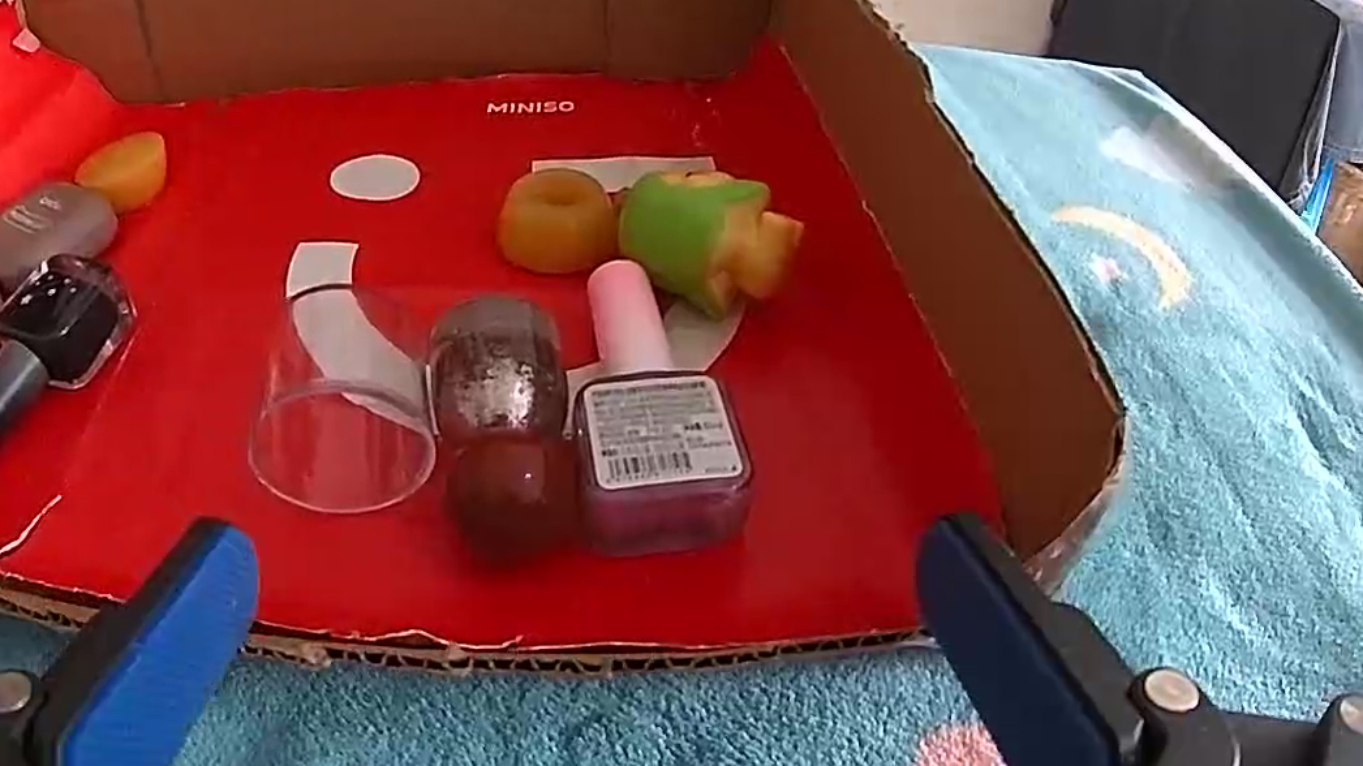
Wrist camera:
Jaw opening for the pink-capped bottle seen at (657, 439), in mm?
Maybe 32 mm.
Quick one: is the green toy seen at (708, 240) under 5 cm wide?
yes
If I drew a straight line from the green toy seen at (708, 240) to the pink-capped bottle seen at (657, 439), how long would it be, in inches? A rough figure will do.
Close to 2 in.
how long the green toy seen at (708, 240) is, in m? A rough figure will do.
About 0.05 m, I think.
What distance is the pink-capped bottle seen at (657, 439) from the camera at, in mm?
Approximately 160 mm.
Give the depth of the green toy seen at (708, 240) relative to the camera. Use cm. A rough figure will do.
It's about 20 cm away.
